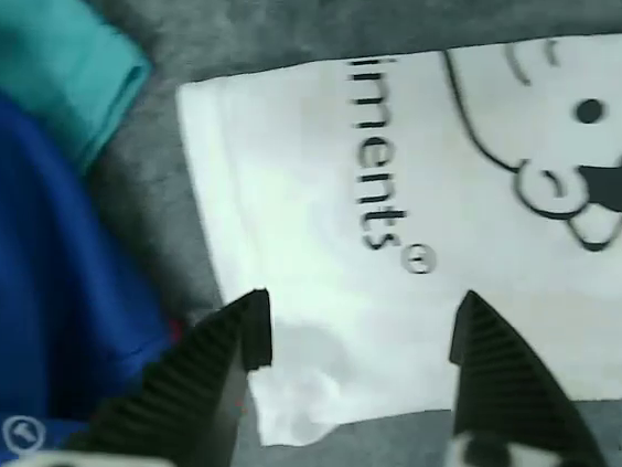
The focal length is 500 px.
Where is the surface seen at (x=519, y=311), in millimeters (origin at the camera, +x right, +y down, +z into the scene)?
(89, 33, 217)

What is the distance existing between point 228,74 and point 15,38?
78 mm

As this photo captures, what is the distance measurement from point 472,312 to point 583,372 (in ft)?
0.47

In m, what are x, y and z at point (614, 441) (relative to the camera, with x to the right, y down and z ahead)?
(0.140, 0.096, 0.235)

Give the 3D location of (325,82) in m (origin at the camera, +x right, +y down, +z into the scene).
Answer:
(0.006, -0.059, 0.195)

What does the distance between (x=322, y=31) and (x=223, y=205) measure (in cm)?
8.0

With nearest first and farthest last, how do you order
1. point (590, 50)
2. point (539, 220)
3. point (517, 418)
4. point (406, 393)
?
point (517, 418) → point (590, 50) → point (539, 220) → point (406, 393)

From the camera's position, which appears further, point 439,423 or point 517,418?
point 439,423

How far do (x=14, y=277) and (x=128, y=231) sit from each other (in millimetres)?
55

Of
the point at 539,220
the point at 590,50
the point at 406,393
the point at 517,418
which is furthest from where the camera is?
the point at 406,393

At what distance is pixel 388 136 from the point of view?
0.655ft

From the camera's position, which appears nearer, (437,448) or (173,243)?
(173,243)

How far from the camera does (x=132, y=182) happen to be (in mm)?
205

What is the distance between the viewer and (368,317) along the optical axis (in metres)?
0.22

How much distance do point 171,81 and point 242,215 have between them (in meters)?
0.06

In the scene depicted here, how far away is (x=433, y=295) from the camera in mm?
216

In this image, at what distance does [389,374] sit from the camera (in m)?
0.23

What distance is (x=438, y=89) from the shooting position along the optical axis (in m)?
0.20

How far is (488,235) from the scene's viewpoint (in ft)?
0.68

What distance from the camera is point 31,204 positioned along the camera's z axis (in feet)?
0.55

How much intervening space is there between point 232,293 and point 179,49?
102 mm

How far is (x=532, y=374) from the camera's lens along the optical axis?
93 millimetres
